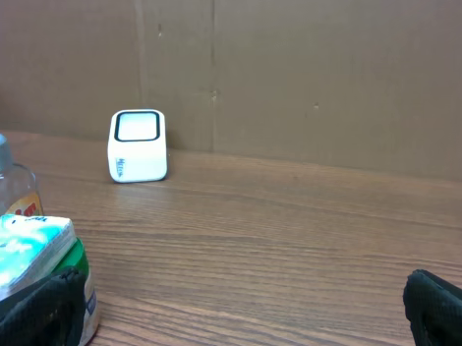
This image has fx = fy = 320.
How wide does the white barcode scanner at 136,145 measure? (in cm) about 8.7 centimetres
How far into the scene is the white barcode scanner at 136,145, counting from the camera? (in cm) about 50.7 centimetres
